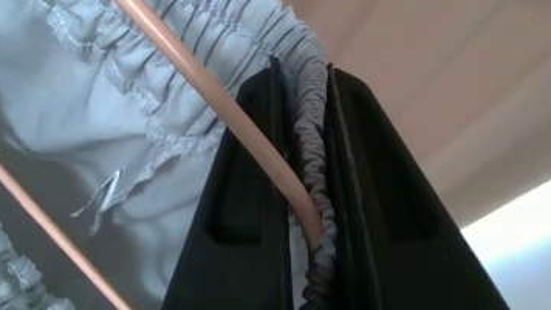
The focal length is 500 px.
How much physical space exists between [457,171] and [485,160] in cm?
6.9

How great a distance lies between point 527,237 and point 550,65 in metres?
0.354

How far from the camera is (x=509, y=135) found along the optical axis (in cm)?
89.5

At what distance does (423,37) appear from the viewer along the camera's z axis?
2.870 feet

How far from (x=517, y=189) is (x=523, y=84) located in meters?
0.231

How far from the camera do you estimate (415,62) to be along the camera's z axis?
91.6 cm

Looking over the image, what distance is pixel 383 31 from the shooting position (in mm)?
887

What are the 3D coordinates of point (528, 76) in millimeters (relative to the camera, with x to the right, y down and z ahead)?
(410, -127, 808)

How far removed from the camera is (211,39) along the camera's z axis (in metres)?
0.146

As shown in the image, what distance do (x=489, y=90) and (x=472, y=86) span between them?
0.029 m

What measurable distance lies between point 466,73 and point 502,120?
0.105 m

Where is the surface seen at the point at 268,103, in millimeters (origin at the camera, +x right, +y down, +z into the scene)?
(-2, -12, 117)

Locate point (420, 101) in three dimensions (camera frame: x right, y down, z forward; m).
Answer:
(0.276, -0.103, 0.955)

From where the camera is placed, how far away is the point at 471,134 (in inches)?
37.14

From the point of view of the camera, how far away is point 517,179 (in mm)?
940

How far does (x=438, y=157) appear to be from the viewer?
1025 mm

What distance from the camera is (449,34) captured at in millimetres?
845

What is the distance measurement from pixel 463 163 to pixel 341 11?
1.297ft
